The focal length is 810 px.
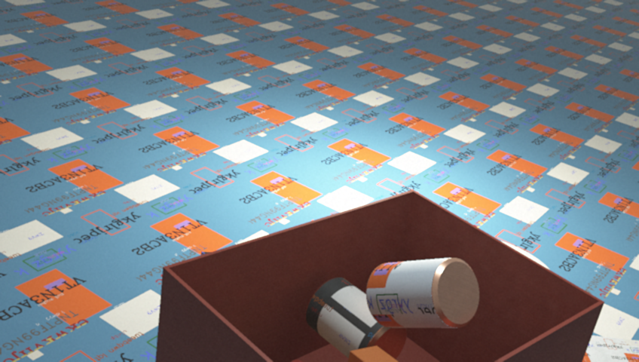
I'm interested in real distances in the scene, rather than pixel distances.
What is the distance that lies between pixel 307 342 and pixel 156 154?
63.8cm

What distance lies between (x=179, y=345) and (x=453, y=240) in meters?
0.400

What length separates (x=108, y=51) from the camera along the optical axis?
2.063 metres

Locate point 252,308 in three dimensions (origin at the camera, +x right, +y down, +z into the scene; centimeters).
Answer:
(-8.2, 15.4, 97.9)

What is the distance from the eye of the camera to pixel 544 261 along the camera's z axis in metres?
1.442

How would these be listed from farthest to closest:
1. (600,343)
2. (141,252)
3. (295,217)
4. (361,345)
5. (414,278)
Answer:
1. (295,217)
2. (141,252)
3. (600,343)
4. (361,345)
5. (414,278)

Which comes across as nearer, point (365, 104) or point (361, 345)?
point (361, 345)

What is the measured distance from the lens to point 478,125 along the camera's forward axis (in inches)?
78.65

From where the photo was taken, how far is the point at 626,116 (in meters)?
2.238

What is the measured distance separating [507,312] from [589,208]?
2.369 ft

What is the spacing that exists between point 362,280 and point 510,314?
207mm

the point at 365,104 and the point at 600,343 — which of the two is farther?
the point at 365,104

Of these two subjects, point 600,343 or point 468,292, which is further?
point 600,343

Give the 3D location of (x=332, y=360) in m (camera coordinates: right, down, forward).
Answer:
(0.018, 0.244, 1.102)

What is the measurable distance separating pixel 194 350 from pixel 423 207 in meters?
0.401

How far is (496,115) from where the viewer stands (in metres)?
2.086

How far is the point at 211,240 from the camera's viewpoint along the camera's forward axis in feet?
4.368

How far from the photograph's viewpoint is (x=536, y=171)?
1.797 m

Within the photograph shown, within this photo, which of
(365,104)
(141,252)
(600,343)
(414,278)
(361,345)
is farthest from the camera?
(365,104)

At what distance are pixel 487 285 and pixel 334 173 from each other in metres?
0.631

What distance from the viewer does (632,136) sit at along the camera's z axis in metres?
2.097

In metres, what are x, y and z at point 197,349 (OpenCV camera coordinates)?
(-0.125, 0.174, 0.834)

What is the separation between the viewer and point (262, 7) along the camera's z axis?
2672mm
